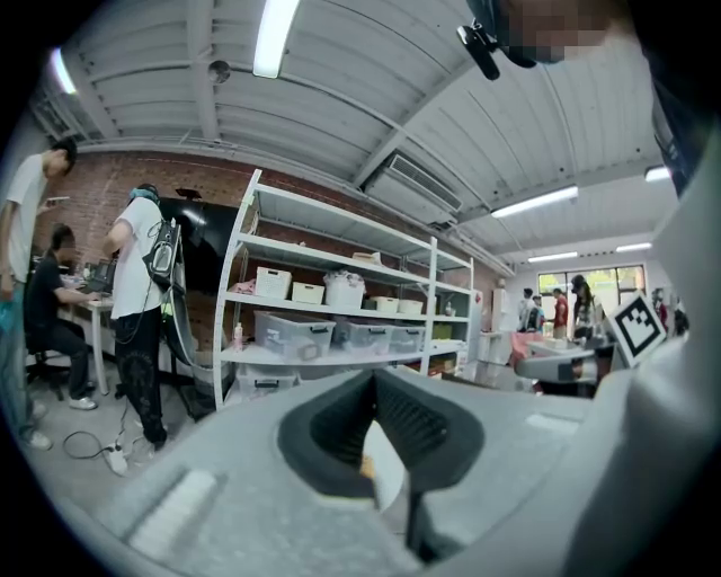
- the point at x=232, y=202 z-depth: 1.51 m.
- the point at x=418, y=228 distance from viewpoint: 2.77 m.
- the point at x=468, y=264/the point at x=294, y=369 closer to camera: The point at x=294, y=369.
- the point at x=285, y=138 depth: 1.56 m.
